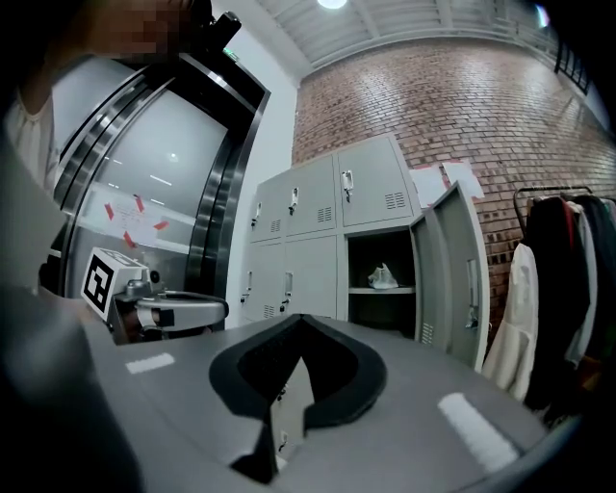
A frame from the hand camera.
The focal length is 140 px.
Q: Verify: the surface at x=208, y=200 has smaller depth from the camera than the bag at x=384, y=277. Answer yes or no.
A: no
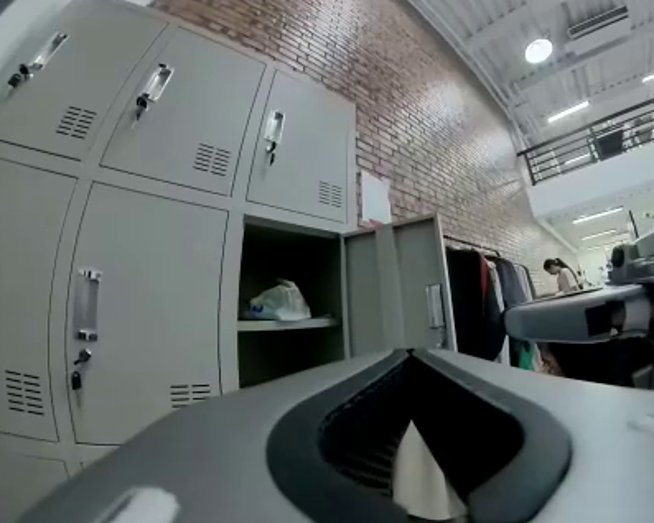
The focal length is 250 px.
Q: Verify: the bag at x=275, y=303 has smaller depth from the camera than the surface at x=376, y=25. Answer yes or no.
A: yes
